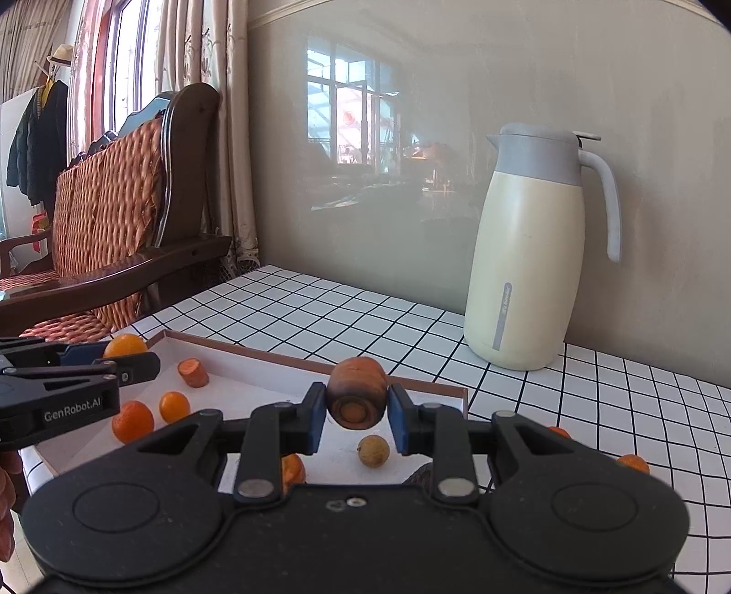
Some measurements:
[INFO] measured depth of point [146, 285]: 528 mm
[INFO] camera-nearest of point [415, 329] and point [245, 369]: point [245, 369]
[INFO] point [385, 471] observed depth: 250 mm
[INFO] point [211, 42] z-depth: 523 mm
[INFO] depth to point [363, 391]: 133 mm
